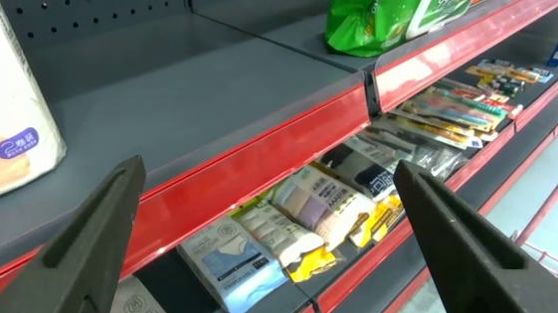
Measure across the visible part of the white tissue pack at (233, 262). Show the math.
True size ≈ 12.5 cm
Opposite edges: (204, 285), (258, 243)
Apparent size = √((258 - 204)² + (285 - 243)²) = 68 px
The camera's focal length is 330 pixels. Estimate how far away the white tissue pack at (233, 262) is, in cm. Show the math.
Distance from the camera = focal length · true size / apparent size = 330 · 12.5 / 68 = 60.7 cm
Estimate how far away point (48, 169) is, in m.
0.216
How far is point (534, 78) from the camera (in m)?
1.103
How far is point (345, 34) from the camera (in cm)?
31.4
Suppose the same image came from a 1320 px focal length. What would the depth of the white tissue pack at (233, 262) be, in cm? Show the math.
Distance from the camera = focal length · true size / apparent size = 1320 · 12.5 / 68 = 242.6 cm
